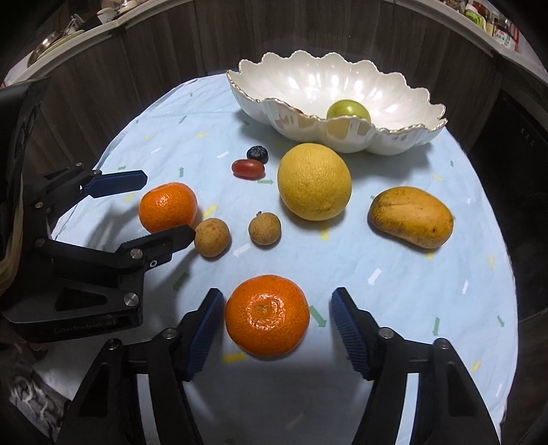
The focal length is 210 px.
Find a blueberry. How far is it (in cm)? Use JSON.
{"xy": [257, 152], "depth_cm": 19.4}
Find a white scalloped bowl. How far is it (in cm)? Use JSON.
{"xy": [288, 94], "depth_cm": 27.7}
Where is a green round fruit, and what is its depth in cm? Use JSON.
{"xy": [345, 107], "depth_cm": 17.5}
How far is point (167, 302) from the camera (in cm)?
12.9
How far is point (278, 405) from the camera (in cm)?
9.5
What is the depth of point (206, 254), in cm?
13.8
